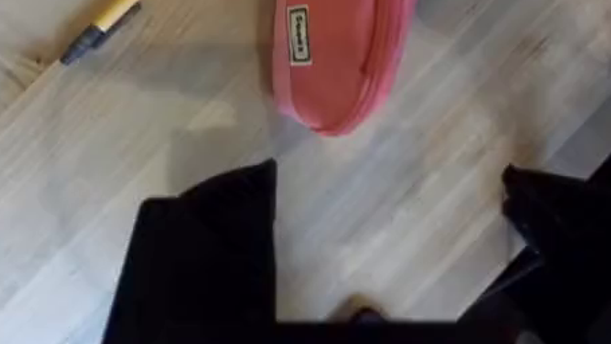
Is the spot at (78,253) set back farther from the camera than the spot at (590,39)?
No.
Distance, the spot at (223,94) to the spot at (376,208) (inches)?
5.7 inches
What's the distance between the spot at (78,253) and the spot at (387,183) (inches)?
Close to 9.1 inches.
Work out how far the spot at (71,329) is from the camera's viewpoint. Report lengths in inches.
13.4 inches, roughly.
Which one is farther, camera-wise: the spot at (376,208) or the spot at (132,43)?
The spot at (376,208) is farther.
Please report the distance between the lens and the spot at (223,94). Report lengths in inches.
The camera is 13.6 inches from the spot at (223,94).
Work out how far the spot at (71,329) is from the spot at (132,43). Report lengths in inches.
8.1 inches or so.
